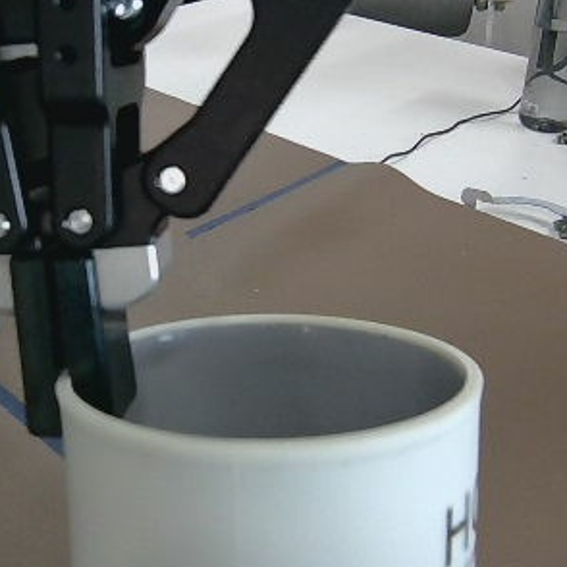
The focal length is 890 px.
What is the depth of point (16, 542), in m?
0.424
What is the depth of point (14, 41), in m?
0.170
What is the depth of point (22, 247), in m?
0.179
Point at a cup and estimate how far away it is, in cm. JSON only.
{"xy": [270, 517], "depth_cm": 14.9}
